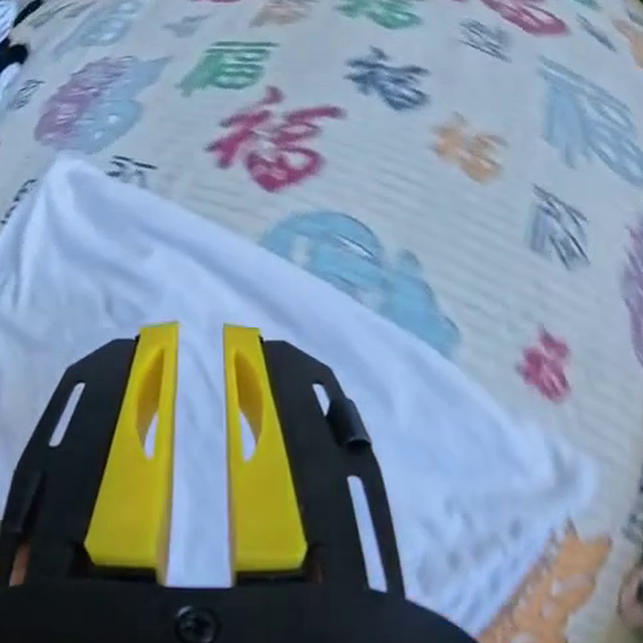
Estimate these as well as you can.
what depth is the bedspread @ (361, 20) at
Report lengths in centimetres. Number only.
33.2

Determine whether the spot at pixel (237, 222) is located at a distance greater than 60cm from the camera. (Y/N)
N

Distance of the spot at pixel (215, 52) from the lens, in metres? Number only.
0.329

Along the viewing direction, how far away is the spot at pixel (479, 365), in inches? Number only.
9.3

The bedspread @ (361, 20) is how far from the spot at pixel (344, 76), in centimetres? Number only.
10.2

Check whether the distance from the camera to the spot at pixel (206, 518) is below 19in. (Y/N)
Y

